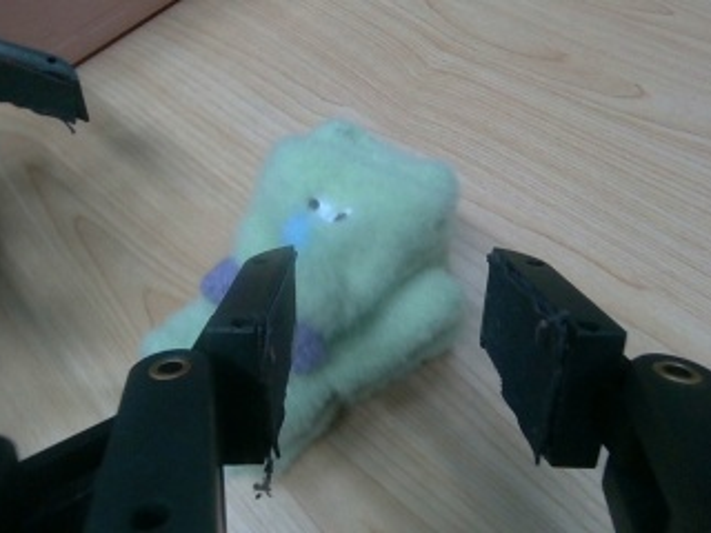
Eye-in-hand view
Estimate the real-world distance between the spot at pixel <85, 76> and the spot at pixel <676, 138>. I need it in cm. No need to be exact. Format: JSON
Answer:
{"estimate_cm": 31}
Work out how far the spot at pixel <85, 76> is from the camera's viewpoint. I need it in cm. No need to be exact. Format: JSON
Answer:
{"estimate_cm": 27}
Which is nearest the camera out of the spot at pixel <294, 431> and the spot at pixel <254, 454>? Format: JSON
Answer:
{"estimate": "spot at pixel <254, 454>"}
What's the camera depth reading for the spot at pixel <76, 454>? I need it in cm. No need to be exact. Format: JSON
Answer:
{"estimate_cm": 6}
